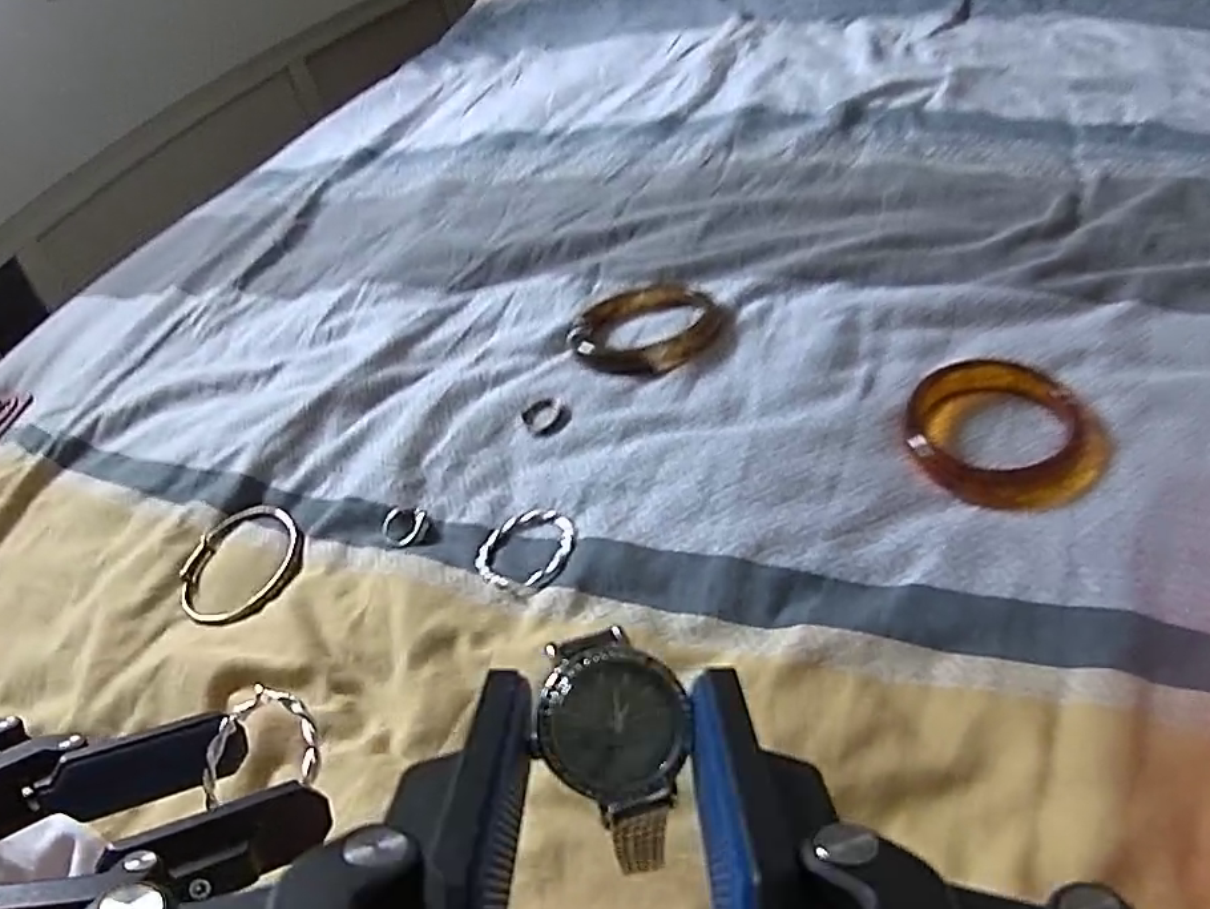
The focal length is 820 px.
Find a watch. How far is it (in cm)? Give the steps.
Location: (612, 714)
Endpoints: (565, 783), (686, 696)
Span in the image = √((686 - 565)² + (783 - 696)²) = 149 px
Actual span ≈ 2.1 cm
Depth = focal length · actual span / span in the image = 820 · 2.1 / 149 = 11.6 cm
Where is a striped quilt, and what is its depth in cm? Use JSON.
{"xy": [1158, 156], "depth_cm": 41.8}
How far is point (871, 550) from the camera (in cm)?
27.0
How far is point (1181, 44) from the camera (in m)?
0.560
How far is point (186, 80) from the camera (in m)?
1.341
